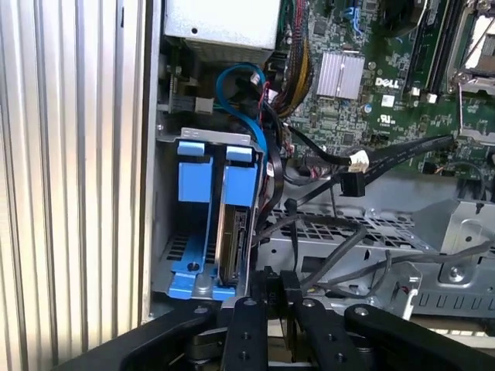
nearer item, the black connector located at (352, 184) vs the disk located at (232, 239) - the black connector
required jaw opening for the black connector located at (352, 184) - 1.4 cm
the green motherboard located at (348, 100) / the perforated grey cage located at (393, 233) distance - 15.0 cm
